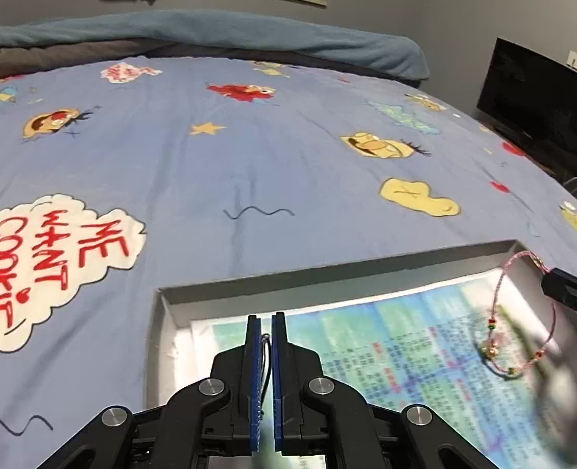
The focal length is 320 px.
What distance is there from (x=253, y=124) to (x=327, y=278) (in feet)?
1.010

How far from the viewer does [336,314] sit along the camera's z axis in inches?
7.47

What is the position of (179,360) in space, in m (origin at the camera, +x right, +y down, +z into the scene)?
(-0.057, 0.067, 0.150)

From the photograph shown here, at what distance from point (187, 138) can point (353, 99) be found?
0.430m

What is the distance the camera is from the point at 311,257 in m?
0.227

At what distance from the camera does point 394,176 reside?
36.6 centimetres

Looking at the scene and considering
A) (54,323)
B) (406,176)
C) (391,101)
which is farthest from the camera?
(391,101)

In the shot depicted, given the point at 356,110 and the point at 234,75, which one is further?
the point at 234,75

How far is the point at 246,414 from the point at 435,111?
0.900m

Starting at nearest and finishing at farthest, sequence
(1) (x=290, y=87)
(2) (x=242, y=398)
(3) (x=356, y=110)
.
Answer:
(2) (x=242, y=398), (3) (x=356, y=110), (1) (x=290, y=87)

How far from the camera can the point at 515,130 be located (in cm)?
121.2

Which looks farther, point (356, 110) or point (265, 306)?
point (356, 110)

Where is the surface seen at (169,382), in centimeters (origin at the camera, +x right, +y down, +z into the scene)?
(-5.8, 7.2, 13.4)

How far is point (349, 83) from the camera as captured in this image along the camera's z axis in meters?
0.787

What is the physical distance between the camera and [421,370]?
0.166 meters

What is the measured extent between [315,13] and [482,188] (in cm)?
203.6

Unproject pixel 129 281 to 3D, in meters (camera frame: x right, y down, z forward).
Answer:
(-0.102, 0.030, 0.182)

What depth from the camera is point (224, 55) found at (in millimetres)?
832

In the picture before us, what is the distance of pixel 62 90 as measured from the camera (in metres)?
0.459

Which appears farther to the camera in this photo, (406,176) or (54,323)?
(406,176)

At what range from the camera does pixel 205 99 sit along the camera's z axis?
487 millimetres

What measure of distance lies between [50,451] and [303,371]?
5.23 inches

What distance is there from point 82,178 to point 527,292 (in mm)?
430
